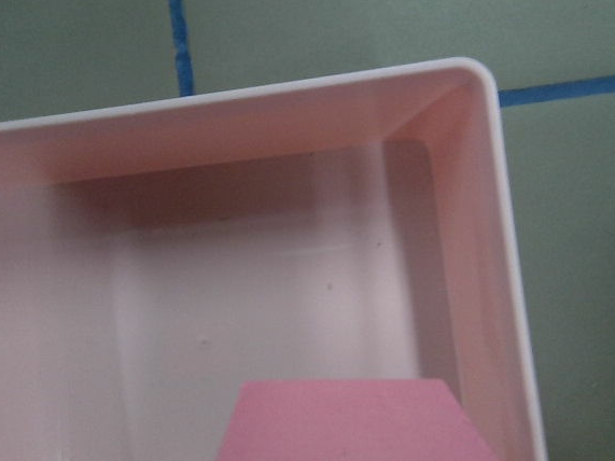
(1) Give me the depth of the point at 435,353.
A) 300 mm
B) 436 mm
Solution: A) 300 mm
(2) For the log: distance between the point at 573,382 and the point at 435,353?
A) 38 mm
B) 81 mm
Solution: B) 81 mm
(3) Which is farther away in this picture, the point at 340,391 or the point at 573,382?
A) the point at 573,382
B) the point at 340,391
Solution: A) the point at 573,382
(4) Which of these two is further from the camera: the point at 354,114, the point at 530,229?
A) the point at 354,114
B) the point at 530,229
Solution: B) the point at 530,229
